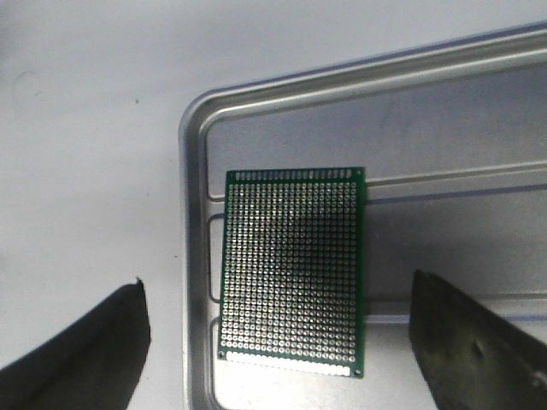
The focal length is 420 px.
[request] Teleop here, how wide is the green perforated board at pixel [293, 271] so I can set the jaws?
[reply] 2.3 inches
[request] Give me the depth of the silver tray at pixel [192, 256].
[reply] 7.3 inches
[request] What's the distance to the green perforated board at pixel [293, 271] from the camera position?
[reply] 6.8 inches
